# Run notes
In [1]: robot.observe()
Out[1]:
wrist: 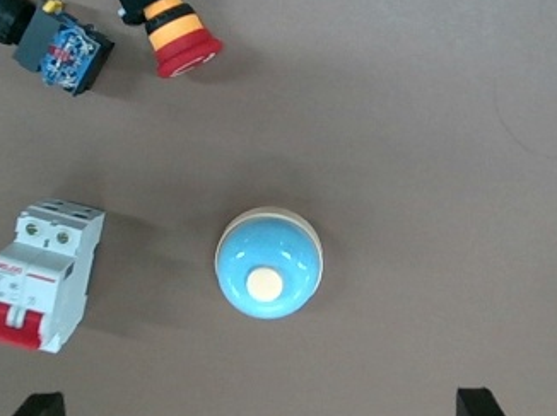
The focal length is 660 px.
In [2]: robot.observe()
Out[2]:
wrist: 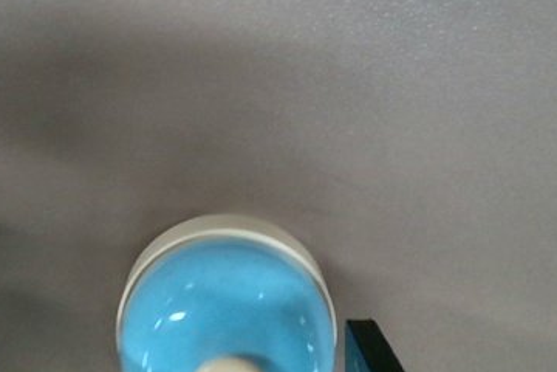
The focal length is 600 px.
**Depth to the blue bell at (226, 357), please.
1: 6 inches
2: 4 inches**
1

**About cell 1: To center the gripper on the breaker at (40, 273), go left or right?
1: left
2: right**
1

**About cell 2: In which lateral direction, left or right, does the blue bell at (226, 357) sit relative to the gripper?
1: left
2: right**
2

